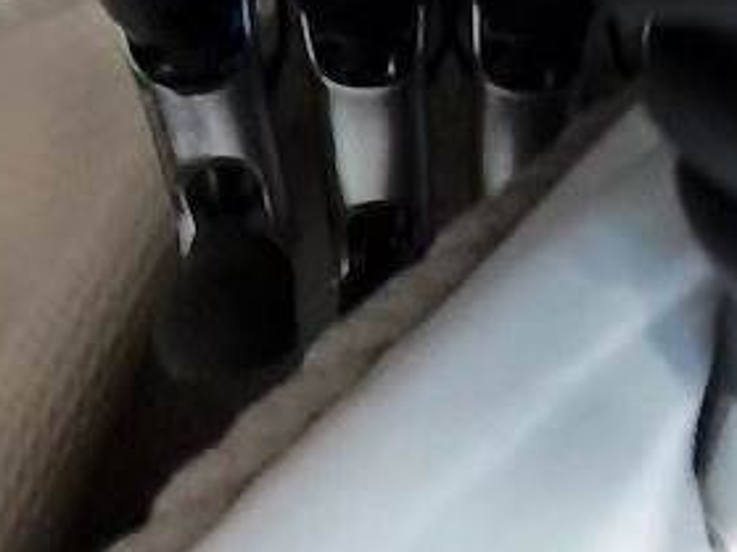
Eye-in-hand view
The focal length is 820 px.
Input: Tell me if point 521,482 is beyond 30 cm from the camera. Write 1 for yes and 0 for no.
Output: 0
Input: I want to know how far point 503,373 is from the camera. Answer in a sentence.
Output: Point 503,373 sits about 12.7 cm away.
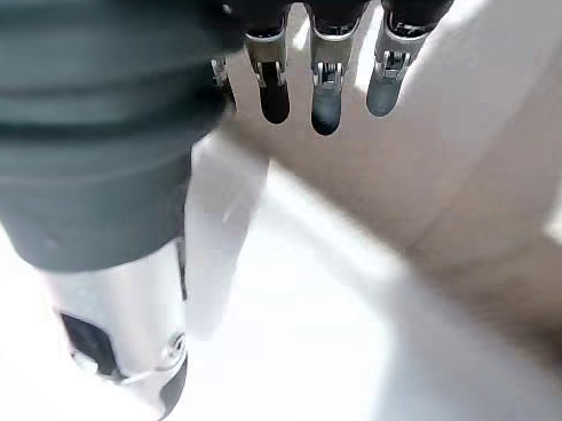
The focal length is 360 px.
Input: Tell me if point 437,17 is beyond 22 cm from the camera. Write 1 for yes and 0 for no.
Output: 0
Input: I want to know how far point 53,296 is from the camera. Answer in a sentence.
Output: Point 53,296 sits about 9.1 cm away.
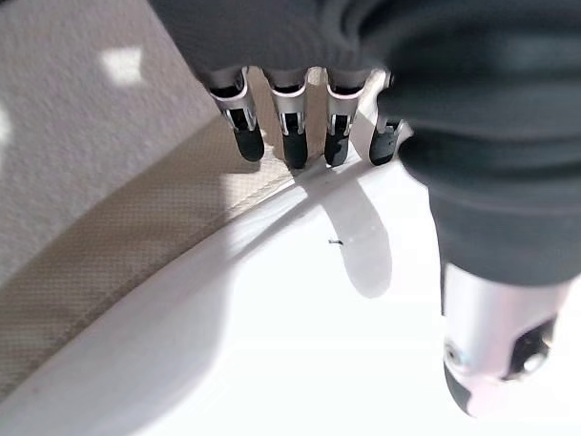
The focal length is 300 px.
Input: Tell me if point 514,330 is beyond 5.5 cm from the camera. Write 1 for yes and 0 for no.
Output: 1
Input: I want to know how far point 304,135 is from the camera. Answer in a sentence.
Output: Point 304,135 sits about 17.5 cm away.
